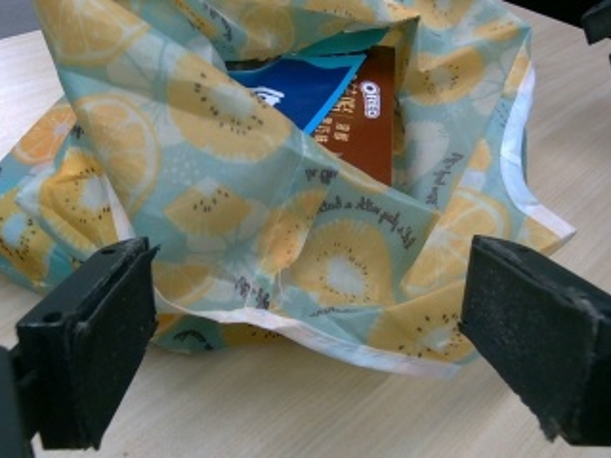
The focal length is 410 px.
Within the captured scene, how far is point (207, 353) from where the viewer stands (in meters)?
0.199

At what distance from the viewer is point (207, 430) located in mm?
176

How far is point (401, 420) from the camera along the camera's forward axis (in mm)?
190

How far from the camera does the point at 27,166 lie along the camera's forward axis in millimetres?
191

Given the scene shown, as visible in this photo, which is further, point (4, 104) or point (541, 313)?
point (4, 104)

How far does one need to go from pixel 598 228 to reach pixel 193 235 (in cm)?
26.5

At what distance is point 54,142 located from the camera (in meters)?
0.203

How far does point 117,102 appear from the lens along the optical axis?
14.9 cm

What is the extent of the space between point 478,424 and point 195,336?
132mm

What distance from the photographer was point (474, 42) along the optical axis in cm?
24.3

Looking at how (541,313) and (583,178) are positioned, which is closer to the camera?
(541,313)

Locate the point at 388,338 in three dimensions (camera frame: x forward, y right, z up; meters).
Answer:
(0.155, 0.030, -0.040)

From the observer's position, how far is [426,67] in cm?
25.5

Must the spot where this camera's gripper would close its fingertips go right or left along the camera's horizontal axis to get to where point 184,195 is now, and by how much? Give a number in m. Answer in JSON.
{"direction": "left", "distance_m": 0.046}

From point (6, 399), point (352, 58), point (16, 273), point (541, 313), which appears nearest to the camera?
point (6, 399)

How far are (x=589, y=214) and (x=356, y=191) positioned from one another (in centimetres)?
20.9

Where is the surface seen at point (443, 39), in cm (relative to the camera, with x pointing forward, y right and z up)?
(25.7, 8.4, 11.6)

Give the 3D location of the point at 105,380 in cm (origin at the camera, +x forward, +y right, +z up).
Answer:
(7.2, -3.6, -2.8)

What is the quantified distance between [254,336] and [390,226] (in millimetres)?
83

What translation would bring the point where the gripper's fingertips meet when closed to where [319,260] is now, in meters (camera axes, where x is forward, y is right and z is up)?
(0.056, 0.003, -0.006)

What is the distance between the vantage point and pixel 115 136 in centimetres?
14.7

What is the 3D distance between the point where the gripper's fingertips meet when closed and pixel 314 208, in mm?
51

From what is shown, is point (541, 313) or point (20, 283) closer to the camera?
point (541, 313)

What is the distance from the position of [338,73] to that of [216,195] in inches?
5.98

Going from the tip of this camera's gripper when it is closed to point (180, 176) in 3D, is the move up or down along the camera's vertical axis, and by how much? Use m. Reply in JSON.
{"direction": "up", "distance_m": 0.026}

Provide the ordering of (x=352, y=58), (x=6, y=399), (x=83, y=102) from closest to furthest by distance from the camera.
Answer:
(x=6, y=399)
(x=83, y=102)
(x=352, y=58)

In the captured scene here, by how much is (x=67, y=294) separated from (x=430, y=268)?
5.41 inches
